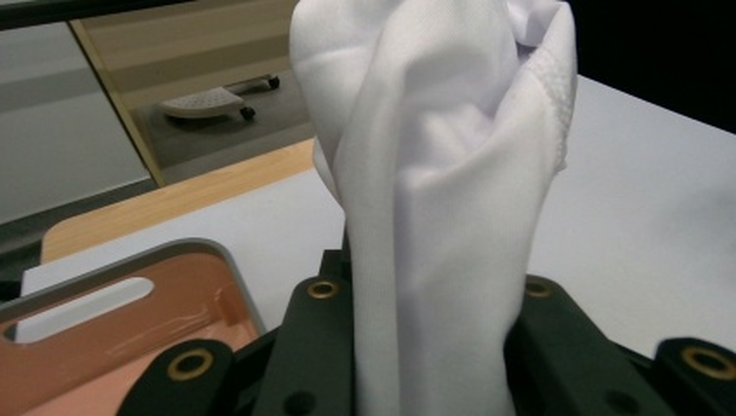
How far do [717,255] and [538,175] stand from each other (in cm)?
40.4

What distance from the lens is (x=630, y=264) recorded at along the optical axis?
0.34m

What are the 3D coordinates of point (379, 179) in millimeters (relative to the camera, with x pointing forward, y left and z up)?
(68, -2, 5)

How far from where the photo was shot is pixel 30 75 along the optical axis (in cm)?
104.9

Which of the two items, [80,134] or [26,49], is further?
[80,134]

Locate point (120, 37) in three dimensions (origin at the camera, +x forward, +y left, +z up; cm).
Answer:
(112.8, 74.8, 51.7)

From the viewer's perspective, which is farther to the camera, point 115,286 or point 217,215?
point 217,215

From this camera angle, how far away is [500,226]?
0.07m

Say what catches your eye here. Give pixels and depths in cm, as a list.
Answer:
- orange tray [111,333]: 26.6 cm

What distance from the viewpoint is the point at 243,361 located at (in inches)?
2.75

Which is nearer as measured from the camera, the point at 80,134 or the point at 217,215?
the point at 217,215

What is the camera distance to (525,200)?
68 mm

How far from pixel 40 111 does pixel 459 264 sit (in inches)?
57.51

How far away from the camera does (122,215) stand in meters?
0.44

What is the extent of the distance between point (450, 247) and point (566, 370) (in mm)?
26

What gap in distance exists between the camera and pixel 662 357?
0.06 metres

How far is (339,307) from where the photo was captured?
0.07 m

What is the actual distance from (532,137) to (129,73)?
143.7 cm
